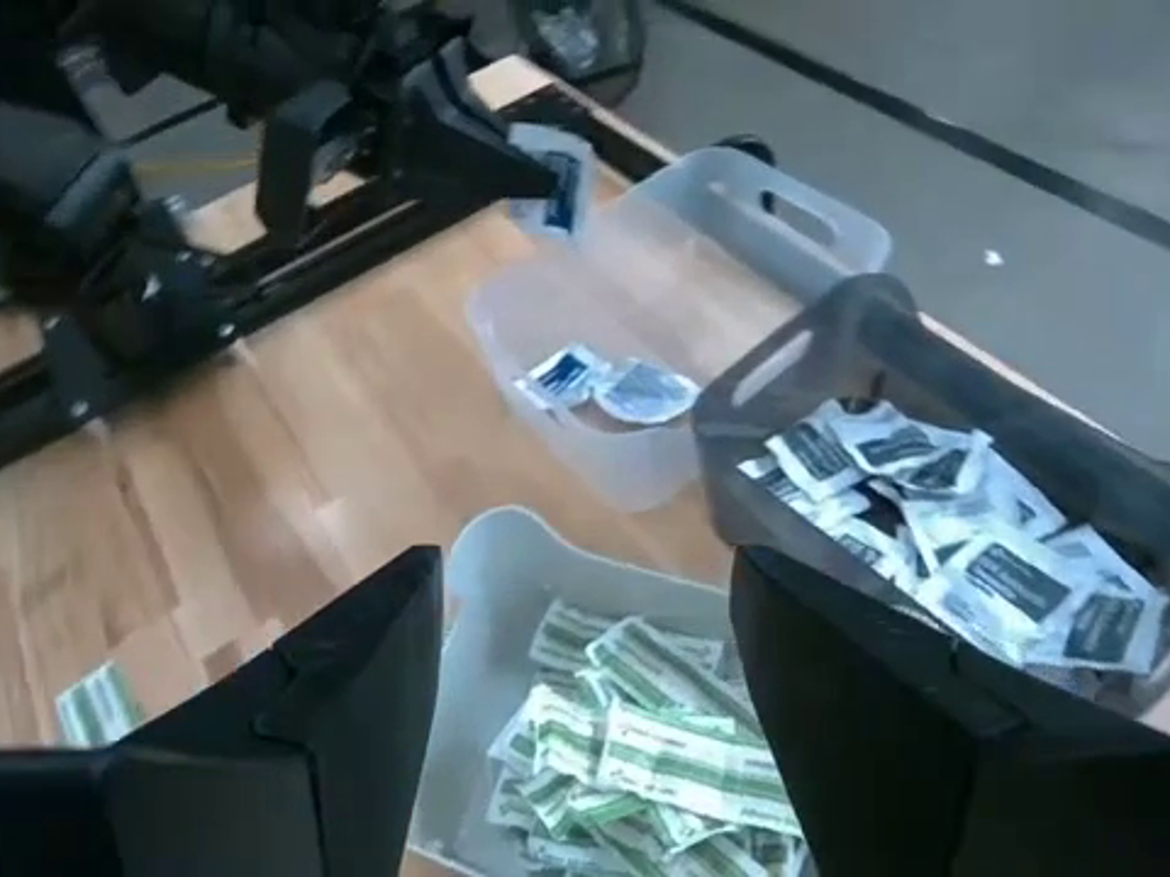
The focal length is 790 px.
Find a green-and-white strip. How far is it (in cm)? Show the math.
Position in the image: (96, 705)
Edge pixels: (61, 730), (128, 692)
Size in pixels = sqrt((128 - 61)**2 + (730 - 692)**2) = 77 px
Real size ~ 3.9 cm
Depth = focal length * real size / size in pixels = 790 * 3.9 / 77 = 40.0 cm
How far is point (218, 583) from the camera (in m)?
0.448
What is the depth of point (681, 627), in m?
0.361
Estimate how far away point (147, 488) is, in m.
0.502
